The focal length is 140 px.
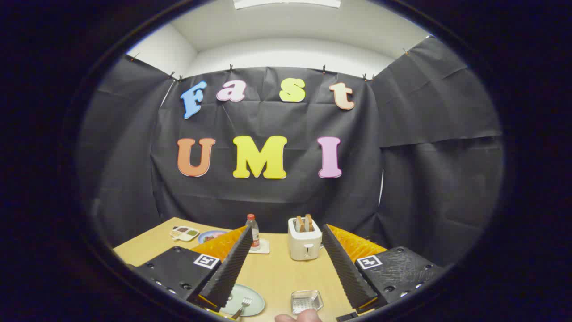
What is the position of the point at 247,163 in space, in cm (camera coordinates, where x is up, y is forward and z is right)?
(0.5, 89.2, -27.3)

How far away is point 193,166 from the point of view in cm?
83.9

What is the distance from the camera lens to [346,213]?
2.932ft

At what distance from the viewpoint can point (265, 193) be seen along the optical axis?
884 millimetres

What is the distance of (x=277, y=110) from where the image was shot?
0.918 metres

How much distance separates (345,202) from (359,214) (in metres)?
0.157

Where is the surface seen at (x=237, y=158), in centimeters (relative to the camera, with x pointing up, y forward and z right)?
(3.8, 88.3, -33.5)

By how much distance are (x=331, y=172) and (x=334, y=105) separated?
55.8 centimetres

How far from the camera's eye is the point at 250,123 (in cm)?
89.6

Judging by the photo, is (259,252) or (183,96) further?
(183,96)

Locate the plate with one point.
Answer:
(255,303)

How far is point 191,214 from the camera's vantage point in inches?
31.67

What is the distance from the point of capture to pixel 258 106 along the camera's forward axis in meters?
0.910

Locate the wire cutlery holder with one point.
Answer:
(306, 301)

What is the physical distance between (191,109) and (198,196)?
0.756 metres

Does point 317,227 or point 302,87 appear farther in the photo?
point 302,87

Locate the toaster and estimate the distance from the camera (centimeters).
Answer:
(305,243), 46.4 centimeters

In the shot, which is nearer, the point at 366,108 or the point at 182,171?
the point at 182,171

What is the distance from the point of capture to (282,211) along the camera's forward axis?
0.881 m

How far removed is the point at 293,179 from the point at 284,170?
0.267ft
